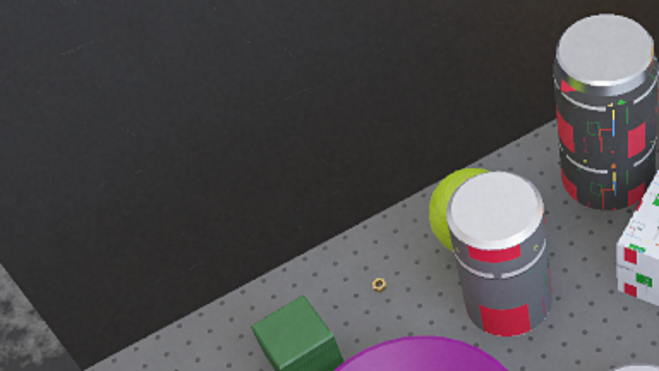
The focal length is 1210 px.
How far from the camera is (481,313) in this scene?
870 mm

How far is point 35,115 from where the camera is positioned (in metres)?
1.204

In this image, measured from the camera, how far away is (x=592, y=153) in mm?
882

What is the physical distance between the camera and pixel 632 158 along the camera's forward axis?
886mm
